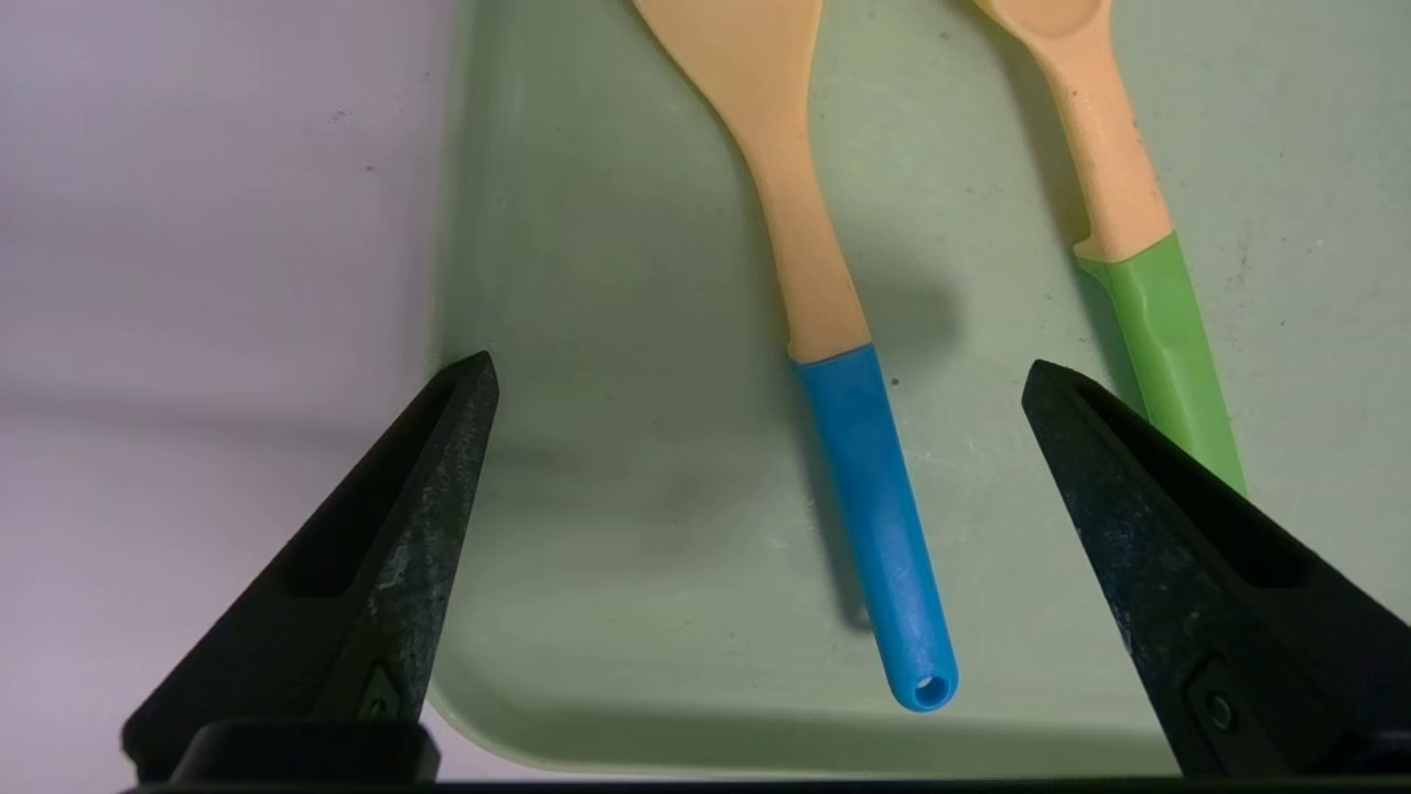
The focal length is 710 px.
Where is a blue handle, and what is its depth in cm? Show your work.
Location: (871, 517)
Endpoints: (848, 542), (919, 521)
Size in pixels = √((919 − 848)² + (542 − 521)²) = 74 px
Physical size ≈ 1.4 cm
Distance = focal length × physical size ÷ size in pixels = 710 × 1.4 ÷ 74 = 13.4 cm
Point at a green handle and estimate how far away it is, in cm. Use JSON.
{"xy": [1169, 342], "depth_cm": 13.7}
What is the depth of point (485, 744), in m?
0.142
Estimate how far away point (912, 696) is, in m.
0.141
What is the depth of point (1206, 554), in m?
0.080
